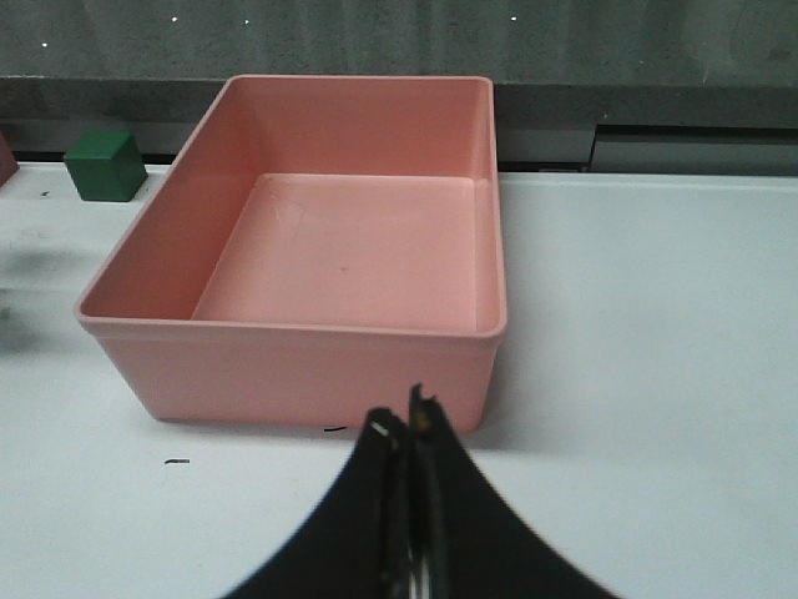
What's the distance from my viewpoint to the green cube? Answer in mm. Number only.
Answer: 580
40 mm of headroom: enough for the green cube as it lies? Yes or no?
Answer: no
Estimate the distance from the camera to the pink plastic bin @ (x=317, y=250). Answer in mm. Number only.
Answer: 538
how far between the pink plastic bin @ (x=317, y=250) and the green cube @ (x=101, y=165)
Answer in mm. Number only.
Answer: 226
